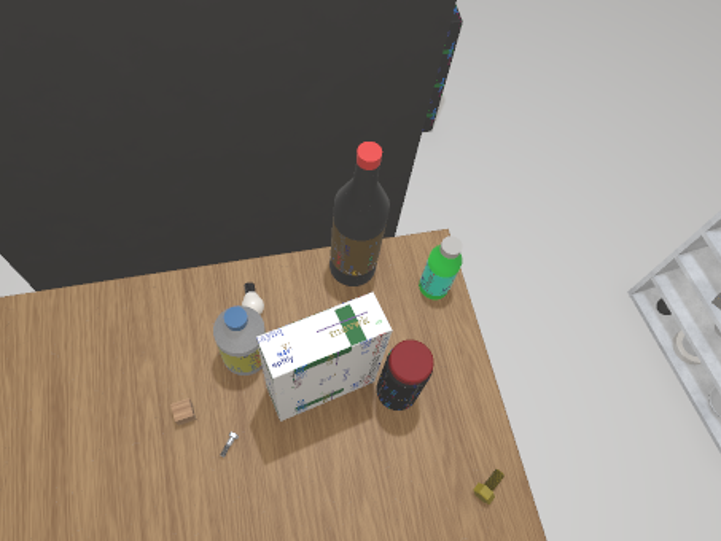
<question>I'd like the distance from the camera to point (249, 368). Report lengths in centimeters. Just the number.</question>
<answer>87.9</answer>
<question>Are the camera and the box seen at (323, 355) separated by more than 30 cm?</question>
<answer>Yes</answer>
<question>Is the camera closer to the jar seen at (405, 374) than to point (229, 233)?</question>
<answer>Yes</answer>
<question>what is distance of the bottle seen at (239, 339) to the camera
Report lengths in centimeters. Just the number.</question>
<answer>80.6</answer>
